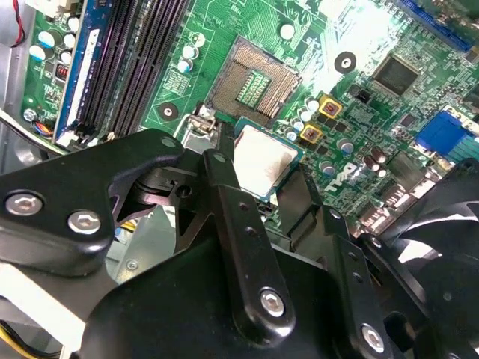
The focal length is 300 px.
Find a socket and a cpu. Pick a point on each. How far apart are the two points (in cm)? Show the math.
Socket: at (254, 78), depth: about 16.6 cm
Cpu: at (263, 158), depth: about 15.2 cm
Offset across the image: about 4.6 cm
Depth offset = 16.6 - 15.2 = 1.4 cm
Distance = sqrt(offset across the image^2 + depth offset^2) = sqrt(4.6^2 + 1.4^2) = 4.8 cm
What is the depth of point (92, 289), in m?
0.06
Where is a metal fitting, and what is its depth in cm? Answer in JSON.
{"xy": [196, 123], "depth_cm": 17.9}
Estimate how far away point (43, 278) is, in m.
0.06
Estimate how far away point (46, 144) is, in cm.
18.6
